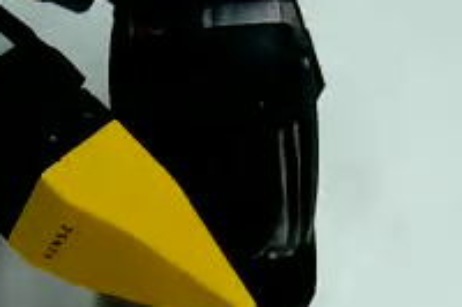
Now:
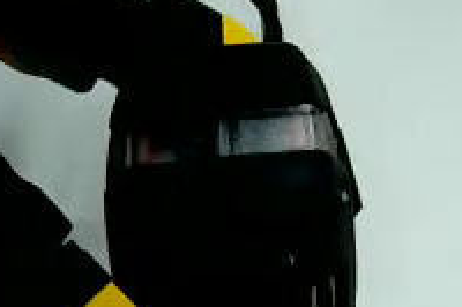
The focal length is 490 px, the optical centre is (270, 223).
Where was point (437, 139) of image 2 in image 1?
[409, 72]
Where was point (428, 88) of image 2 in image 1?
[402, 29]
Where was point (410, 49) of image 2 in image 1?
out of view
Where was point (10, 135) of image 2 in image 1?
hidden
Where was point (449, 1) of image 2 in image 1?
out of view
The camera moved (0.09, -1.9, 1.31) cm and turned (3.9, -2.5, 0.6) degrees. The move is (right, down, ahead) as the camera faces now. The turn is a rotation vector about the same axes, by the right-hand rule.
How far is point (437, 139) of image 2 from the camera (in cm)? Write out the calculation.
Match in image 1: (409, 72)
Lens distortion: too large to triangulate
Depth ≈ 19.0 cm
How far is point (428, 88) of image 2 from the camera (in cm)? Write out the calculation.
Match in image 1: (402, 29)
Lens distortion: too large to triangulate
Depth ≈ 20.9 cm
